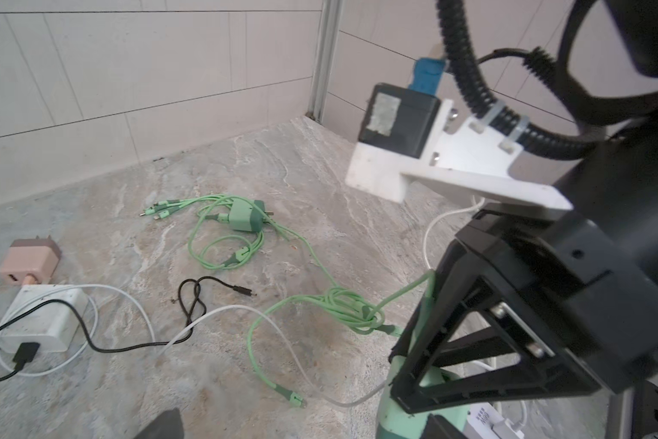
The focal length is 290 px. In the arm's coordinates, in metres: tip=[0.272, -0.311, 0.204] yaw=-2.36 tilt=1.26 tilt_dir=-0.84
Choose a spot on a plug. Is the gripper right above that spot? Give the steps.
Plug: at (399, 424)
Spot straight below the gripper: below the picture
Gap right in the picture ≈ 0.061 m
Gap up in the picture ≈ 0.019 m
Picture right, in the arm's axes = (cos(yaw), sin(yaw)) = (cos(-2.36), sin(-2.36)) = (-0.710, -0.704)
Picture up, in the arm's axes = (-sin(yaw), cos(yaw)) = (0.704, -0.710)
Move = gap right * picture right + gap up * picture up = 0.061 * (-0.710, -0.704) + 0.019 * (0.704, -0.710) = (-0.030, -0.056) m
Goal = tip + move = (0.272, -0.311) + (-0.030, -0.056) = (0.242, -0.367) m
Distance to move = sqrt((-0.030)^2 + (-0.056)^2) = 0.064 m
Lined up (within 0.02 m)? 0.064 >= 0.02, so no
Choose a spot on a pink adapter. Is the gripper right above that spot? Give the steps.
Pink adapter: at (31, 261)
Spot straight below the gripper: below the picture
Gap right in the picture ≈ -0.280 m
Gap up in the picture ≈ 0.200 m
Picture right, in the arm's axes = (cos(yaw), sin(yaw)) = (cos(-2.36), sin(-2.36)) = (-0.710, -0.704)
Picture up, in the arm's axes = (-sin(yaw), cos(yaw)) = (0.704, -0.710)
Move = gap right * picture right + gap up * picture up = -0.280 * (-0.710, -0.704) + 0.200 * (0.704, -0.710) = (0.340, 0.055) m
Goal = tip + move = (0.272, -0.311) + (0.340, 0.055) = (0.612, -0.256) m
Distance to move = sqrt(0.340^2 + 0.055^2) = 0.344 m
Lined up (within 0.02 m)? 0.344 >= 0.02, so no
